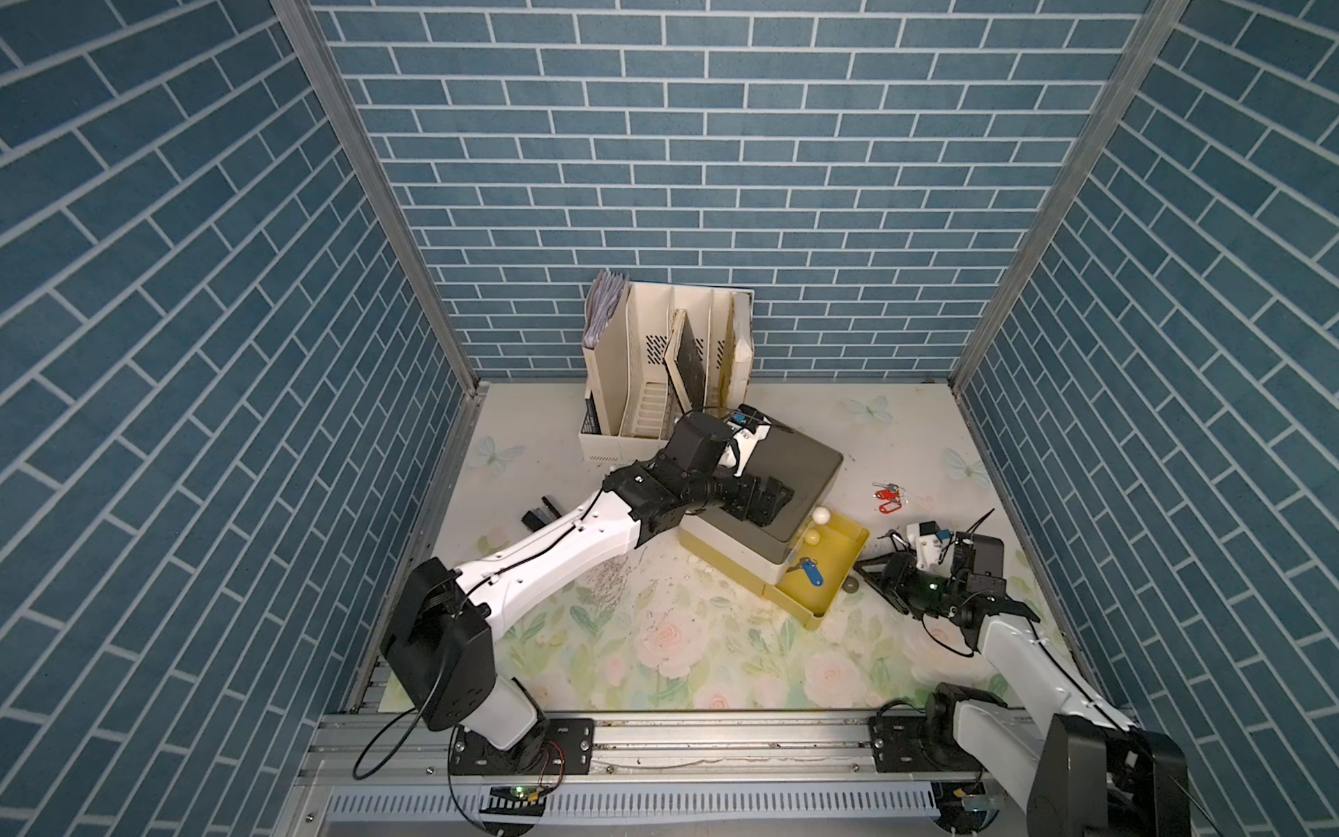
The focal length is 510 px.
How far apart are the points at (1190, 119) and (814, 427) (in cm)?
73.9
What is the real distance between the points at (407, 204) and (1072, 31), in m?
1.098
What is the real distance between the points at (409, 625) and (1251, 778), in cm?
97.6
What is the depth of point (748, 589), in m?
0.909
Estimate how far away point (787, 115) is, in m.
0.822
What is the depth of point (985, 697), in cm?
66.9
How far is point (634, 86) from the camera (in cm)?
78.9
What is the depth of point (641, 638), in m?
0.855
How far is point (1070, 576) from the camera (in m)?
0.921
